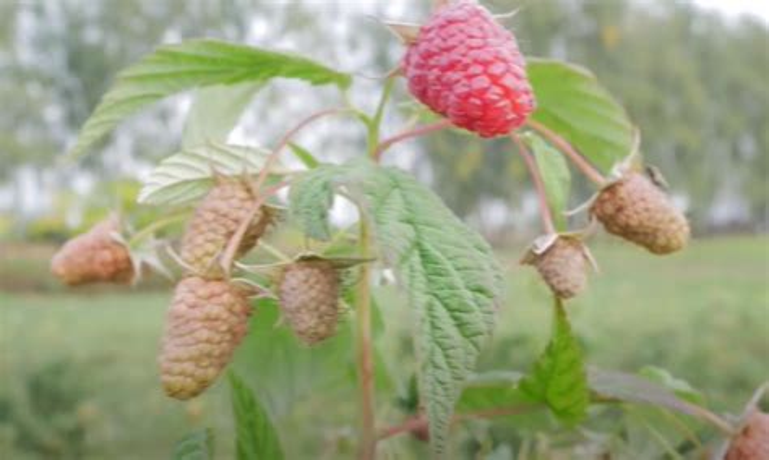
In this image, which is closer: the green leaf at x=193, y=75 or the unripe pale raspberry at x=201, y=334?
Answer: The unripe pale raspberry.
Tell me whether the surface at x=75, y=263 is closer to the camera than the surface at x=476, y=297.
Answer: No.
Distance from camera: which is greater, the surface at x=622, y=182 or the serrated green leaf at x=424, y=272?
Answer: The surface at x=622, y=182.
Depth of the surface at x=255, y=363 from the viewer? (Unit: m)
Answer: 0.376 m.
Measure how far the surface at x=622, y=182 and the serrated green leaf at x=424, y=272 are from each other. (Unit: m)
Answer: 0.066 m.
